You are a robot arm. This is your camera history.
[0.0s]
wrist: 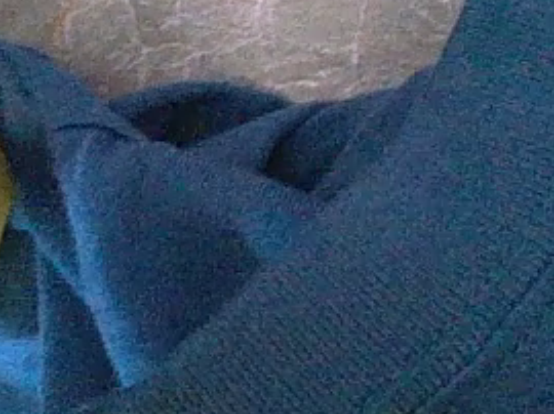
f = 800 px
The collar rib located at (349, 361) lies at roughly 8.8 centimeters from the camera.
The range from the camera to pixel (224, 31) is 15.7 centimeters.
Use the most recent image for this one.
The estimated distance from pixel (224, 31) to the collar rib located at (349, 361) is 8.7 centimeters.
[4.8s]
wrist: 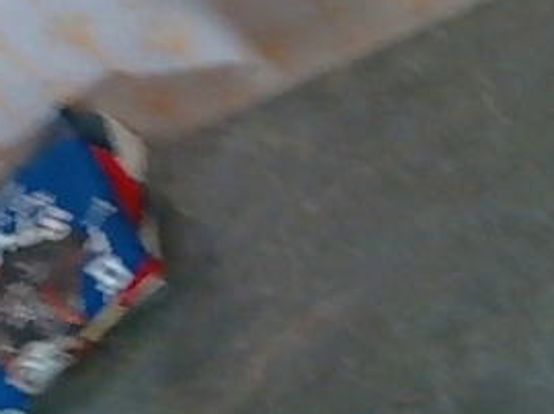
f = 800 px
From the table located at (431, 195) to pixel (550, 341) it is 14.6 centimeters.
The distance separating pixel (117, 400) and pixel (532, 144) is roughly 41.1 centimeters.
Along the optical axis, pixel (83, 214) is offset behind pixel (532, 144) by 10.6 centimeters.
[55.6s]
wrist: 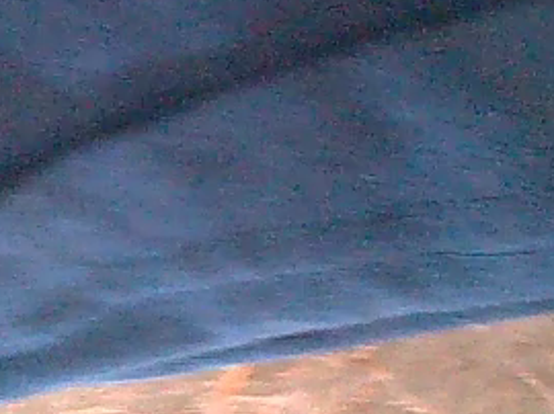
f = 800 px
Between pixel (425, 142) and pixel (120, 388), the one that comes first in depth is pixel (425, 142).
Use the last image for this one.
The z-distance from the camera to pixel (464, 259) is 12.3 centimeters.
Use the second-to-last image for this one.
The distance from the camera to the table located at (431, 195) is 63.0 centimeters.
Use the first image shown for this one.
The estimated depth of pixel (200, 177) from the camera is 10.6 centimeters.
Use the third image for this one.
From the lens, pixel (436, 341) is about 13.7 centimeters away.
